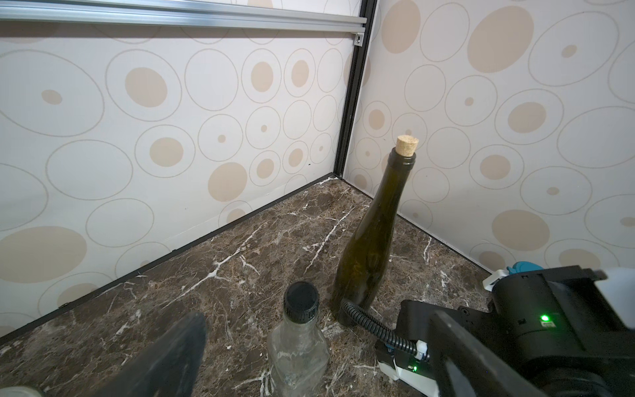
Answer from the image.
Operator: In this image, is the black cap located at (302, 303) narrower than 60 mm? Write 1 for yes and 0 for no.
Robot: 1
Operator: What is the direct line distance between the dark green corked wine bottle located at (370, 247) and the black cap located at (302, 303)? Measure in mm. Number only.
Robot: 167
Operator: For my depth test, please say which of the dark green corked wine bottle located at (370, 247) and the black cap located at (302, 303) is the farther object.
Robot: dark green corked wine bottle
